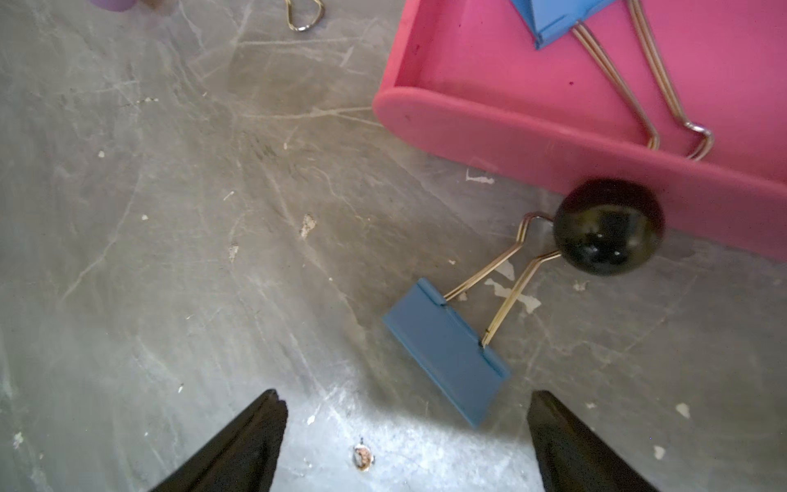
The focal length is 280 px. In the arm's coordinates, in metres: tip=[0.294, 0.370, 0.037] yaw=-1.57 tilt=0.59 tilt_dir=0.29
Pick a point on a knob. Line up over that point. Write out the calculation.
Knob: pixel (609, 226)
Where the gripper would land: (416, 373)
Gap right in the picture ≈ 0.065 m
Gap up in the picture ≈ 0.057 m
Picture right, in the arm's axes = (cos(yaw), sin(yaw)) = (cos(-1.57), sin(-1.57)) = (0.001, -1.000)
Picture up, in the arm's axes = (-sin(yaw), cos(yaw)) = (1.000, 0.001)
Move = gap right * picture right + gap up * picture up = 0.065 * (0.001, -1.000) + 0.057 * (1.000, 0.001) = (0.057, -0.065) m
Target = tip + move = (0.294, 0.370) + (0.057, -0.065) = (0.351, 0.305) m
Distance to move = sqrt(0.057^2 + (-0.065)^2) = 0.086 m
Lined up already (within 0.02 m)? 0.086 >= 0.02, so no
